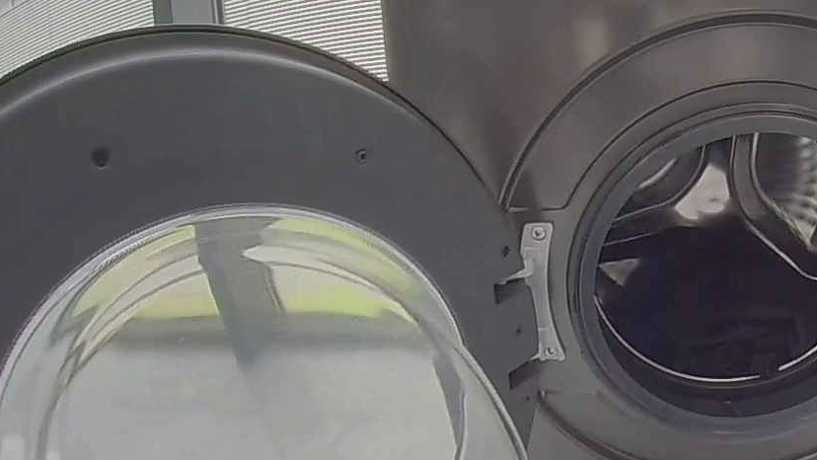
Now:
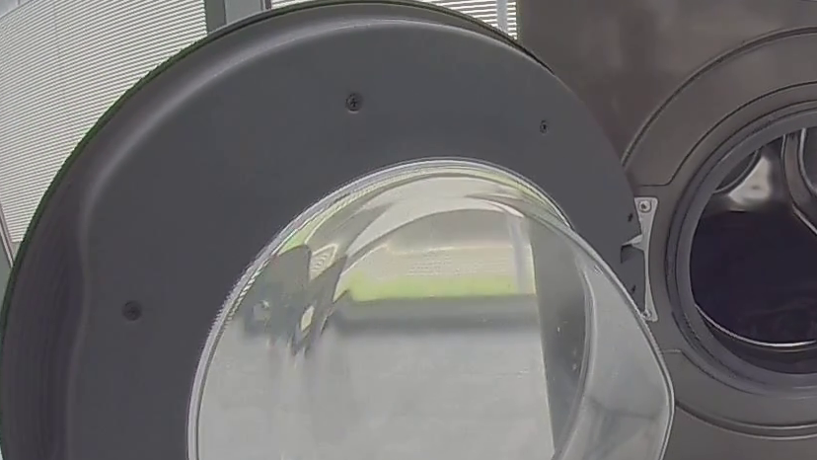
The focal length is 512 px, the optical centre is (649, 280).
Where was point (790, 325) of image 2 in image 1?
[733, 357]
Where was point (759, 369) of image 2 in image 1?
[690, 409]
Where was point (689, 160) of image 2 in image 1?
[589, 176]
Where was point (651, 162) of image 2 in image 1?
[546, 178]
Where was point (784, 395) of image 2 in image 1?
[720, 438]
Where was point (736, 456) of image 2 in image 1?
out of view
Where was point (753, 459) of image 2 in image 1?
out of view
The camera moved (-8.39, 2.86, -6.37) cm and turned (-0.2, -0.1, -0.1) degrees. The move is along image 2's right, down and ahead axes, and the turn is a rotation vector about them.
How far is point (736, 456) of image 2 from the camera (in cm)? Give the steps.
Match in image 1: out of view, so can't triangulate
Depth by eye ≈ 61.1 cm
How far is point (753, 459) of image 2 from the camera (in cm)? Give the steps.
Match in image 1: out of view, so can't triangulate
Depth by eye ≈ 61.5 cm
